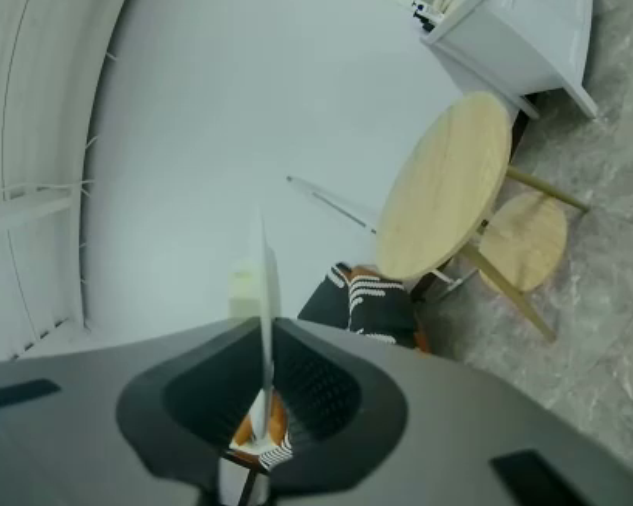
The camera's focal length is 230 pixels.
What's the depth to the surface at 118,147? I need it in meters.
1.2 m

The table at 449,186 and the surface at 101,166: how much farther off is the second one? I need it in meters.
0.7 m

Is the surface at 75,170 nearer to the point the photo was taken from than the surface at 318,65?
no

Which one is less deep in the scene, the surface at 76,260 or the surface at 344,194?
the surface at 344,194

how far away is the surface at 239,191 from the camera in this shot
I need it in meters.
1.3 m

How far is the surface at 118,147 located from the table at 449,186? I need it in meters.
2.0 m

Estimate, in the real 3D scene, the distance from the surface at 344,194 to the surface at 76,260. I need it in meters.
2.5 m

